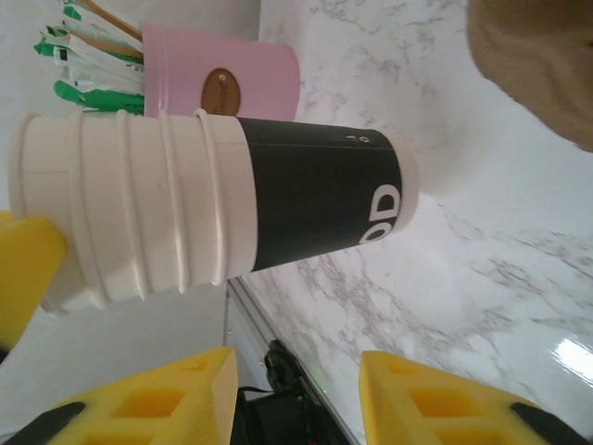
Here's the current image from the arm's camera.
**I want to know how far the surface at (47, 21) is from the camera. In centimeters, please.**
~42.8 centimeters

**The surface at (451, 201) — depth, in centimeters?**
~22.7 centimeters

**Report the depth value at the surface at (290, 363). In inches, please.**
~17.4 inches

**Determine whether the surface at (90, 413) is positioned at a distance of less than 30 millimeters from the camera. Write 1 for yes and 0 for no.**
0

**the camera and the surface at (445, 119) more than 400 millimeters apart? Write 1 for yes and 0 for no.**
0

